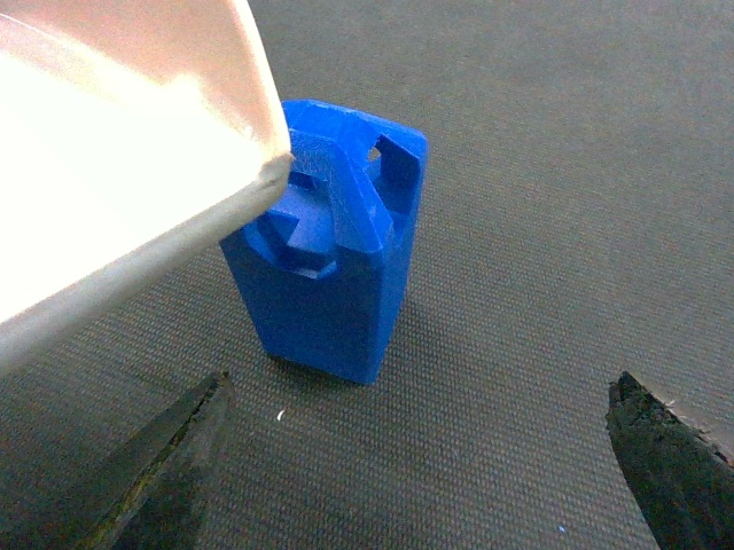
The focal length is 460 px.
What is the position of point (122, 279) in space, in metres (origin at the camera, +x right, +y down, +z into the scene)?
(-0.039, -0.001, 0.071)

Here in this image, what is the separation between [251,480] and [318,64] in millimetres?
245

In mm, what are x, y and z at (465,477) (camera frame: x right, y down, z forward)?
(30, 65, 155)

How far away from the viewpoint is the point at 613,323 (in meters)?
0.191

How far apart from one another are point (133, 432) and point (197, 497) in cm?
9.3

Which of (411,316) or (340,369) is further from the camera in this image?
(411,316)

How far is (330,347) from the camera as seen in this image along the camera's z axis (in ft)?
0.499

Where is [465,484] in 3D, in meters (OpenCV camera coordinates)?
(0.030, 0.067, 0.154)

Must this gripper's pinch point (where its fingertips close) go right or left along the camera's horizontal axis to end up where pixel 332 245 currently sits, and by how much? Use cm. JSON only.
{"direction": "left", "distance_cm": 2.0}

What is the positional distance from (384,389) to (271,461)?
1.84 inches

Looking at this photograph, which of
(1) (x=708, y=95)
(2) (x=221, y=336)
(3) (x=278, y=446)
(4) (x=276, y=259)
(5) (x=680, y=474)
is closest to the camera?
(5) (x=680, y=474)

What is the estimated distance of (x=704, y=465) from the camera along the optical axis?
73mm

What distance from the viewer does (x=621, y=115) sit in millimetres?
275

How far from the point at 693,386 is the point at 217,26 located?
0.654 feet

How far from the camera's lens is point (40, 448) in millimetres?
158

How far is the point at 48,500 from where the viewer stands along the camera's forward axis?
0.149m

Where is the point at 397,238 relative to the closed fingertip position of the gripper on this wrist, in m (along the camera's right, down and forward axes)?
(-0.003, -0.035, 0.017)

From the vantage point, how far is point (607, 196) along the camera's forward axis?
0.766ft

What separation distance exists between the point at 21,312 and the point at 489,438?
5.63 inches

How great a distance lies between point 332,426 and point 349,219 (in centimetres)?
8.6

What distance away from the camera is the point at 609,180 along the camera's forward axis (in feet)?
0.789

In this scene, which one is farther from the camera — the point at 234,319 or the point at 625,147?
the point at 625,147

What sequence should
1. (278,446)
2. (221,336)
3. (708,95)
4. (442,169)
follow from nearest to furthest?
(278,446) < (221,336) < (442,169) < (708,95)

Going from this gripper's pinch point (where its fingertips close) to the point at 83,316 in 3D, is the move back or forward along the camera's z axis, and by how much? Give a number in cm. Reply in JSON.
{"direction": "back", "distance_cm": 3.1}

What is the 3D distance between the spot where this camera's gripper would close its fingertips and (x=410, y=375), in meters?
0.073

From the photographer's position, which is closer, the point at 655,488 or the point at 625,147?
the point at 655,488

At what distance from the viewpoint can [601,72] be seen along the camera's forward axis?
0.301 meters
